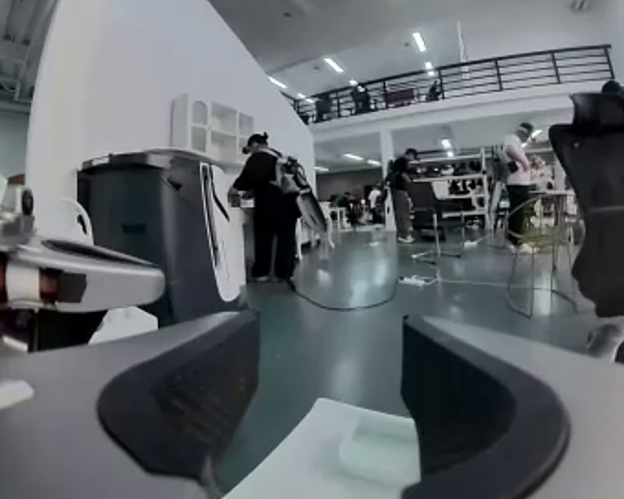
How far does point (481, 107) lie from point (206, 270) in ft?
18.144

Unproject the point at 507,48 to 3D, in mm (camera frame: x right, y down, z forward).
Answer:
(4128, -3976, 3971)

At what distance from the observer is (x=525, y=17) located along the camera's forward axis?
135.51 inches

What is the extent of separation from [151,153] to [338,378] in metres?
1.307

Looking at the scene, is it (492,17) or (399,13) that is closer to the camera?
(492,17)

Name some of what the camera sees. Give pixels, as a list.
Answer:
- block [378, 448]

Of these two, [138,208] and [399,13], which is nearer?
[138,208]

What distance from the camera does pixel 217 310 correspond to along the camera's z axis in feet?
4.676

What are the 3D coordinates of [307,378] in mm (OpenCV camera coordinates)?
(-23, 589, 1254)

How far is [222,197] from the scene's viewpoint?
4.919 ft

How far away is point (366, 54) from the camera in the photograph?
20.228 feet

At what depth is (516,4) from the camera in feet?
11.159

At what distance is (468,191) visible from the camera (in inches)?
202.30

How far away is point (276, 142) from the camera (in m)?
3.753

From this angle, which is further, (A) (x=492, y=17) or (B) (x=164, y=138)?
(A) (x=492, y=17)

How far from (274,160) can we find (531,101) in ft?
16.390

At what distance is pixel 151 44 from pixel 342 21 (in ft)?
17.829

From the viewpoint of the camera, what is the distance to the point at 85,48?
0.966 metres
